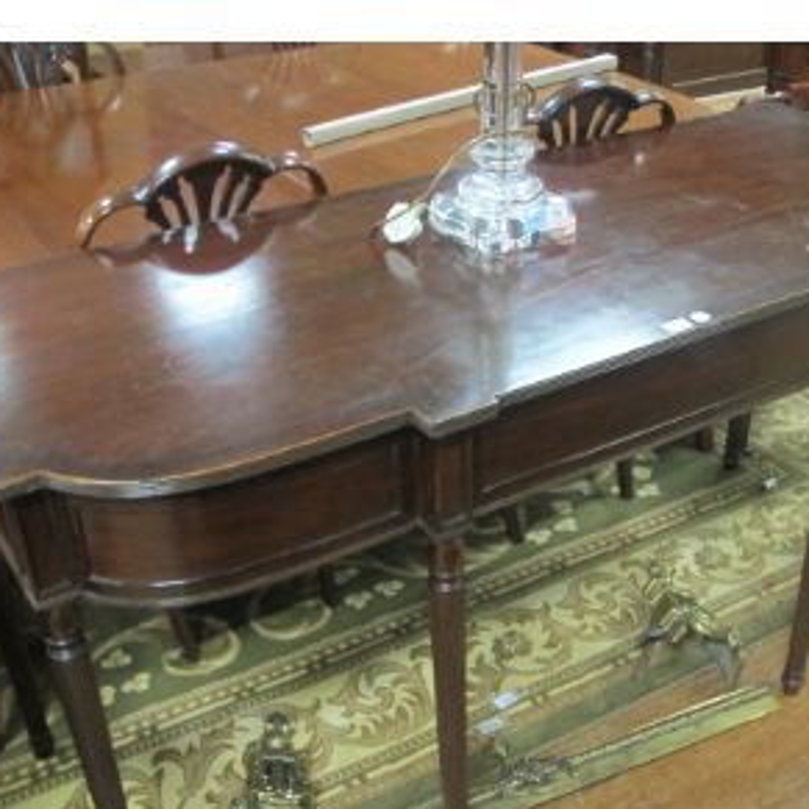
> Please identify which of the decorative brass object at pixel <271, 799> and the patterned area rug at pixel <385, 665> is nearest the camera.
The decorative brass object sits closer.
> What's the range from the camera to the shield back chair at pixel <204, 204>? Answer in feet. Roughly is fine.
It's 10 feet away.
